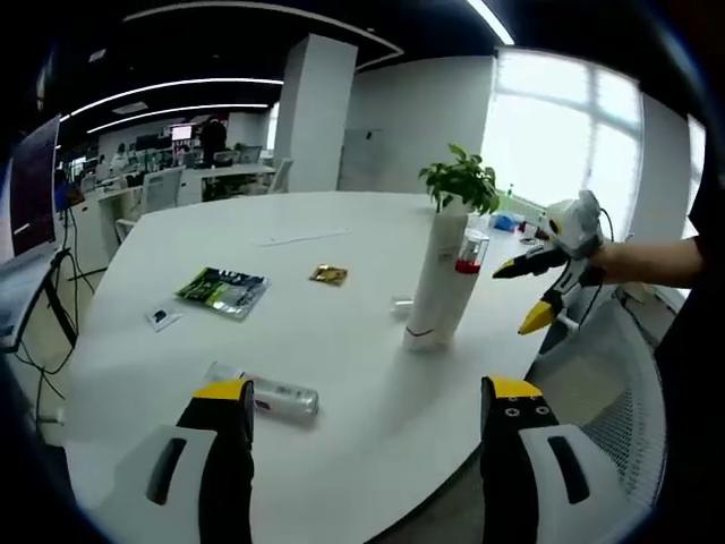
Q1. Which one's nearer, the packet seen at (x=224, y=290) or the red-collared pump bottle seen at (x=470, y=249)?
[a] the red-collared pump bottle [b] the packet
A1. [a] the red-collared pump bottle

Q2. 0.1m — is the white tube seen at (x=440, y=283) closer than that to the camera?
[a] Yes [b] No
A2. [b] No

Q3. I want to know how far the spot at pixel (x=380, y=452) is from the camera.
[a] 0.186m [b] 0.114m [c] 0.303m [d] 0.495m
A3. [a] 0.186m

